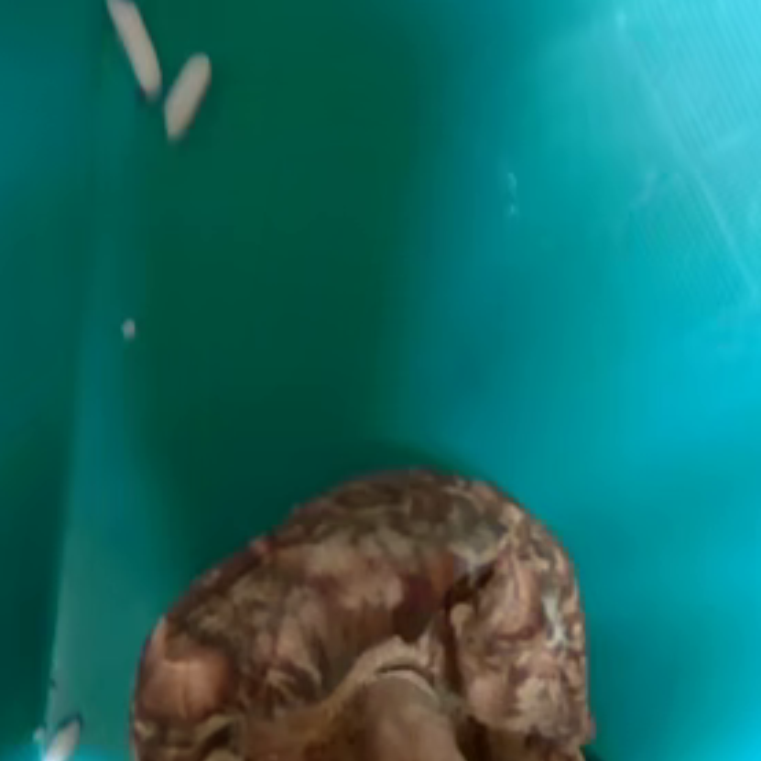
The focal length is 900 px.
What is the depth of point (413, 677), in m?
0.078
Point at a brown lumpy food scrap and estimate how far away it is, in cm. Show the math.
Location: (364, 715)
Endpoints: (133, 729), (592, 729)
Size in pixels = 592 − 133 = 459 px
True size ≈ 4.0 cm
Distance = focal length × true size ÷ size in pixels = 900 × 4.0 ÷ 459 = 7.8 cm
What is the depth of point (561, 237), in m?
0.077
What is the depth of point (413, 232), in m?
0.076
